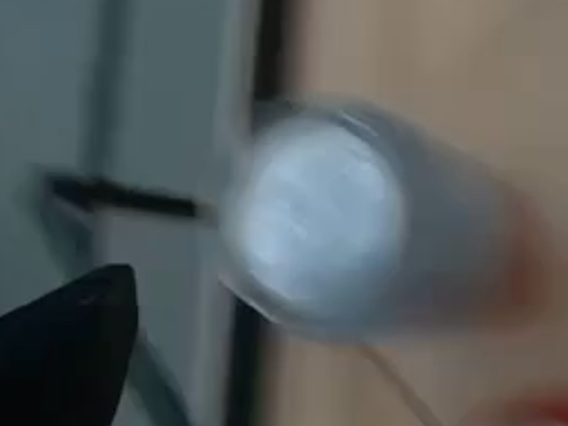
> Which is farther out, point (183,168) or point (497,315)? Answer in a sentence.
Of point (183,168) and point (497,315), the one sitting further away is point (183,168).
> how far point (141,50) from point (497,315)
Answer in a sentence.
The 3D distance between point (141,50) and point (497,315) comes to 1.388 meters.
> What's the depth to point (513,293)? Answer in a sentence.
The distance between the lens and point (513,293) is 0.261 meters.
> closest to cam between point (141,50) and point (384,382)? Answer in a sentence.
When point (141,50) and point (384,382) are compared by distance to the camera, the closer is point (384,382).
